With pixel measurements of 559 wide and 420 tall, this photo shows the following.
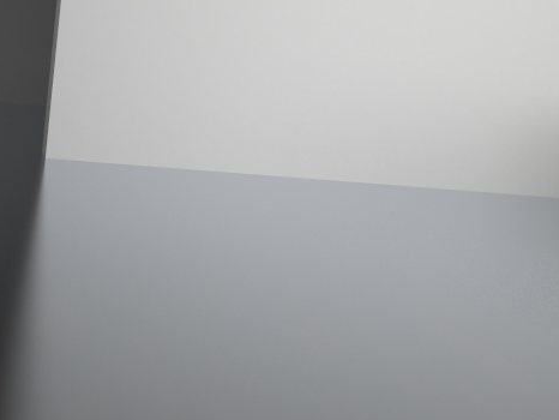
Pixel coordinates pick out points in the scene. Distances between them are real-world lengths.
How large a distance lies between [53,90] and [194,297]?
2.71 metres

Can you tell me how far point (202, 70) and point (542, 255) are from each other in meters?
2.10

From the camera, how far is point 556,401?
1.95 m

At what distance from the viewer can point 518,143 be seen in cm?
560

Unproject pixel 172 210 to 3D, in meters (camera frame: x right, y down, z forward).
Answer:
(-0.38, 0.00, 3.75)

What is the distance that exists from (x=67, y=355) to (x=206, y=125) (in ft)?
10.8

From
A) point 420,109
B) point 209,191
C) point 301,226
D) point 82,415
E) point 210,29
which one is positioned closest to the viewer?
point 82,415

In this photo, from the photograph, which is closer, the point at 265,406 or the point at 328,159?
the point at 265,406

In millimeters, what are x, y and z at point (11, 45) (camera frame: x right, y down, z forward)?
(-2212, -1363, 8674)

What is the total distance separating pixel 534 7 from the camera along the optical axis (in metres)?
5.50

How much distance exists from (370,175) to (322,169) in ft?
0.85

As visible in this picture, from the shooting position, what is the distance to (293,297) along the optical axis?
8.45 ft

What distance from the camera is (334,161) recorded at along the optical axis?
17.5ft

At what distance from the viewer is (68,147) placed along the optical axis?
498 centimetres

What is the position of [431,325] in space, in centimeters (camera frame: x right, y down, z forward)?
(35, 26, 243)

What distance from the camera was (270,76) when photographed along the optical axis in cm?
518

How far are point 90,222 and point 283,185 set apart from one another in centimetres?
170

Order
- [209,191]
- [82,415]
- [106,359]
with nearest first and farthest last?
1. [82,415]
2. [106,359]
3. [209,191]

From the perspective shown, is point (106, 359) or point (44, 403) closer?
point (44, 403)

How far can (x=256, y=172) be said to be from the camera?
17.2 feet

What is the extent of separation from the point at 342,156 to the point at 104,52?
4.26 ft

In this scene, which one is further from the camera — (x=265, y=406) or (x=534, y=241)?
(x=534, y=241)

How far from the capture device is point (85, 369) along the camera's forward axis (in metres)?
1.85
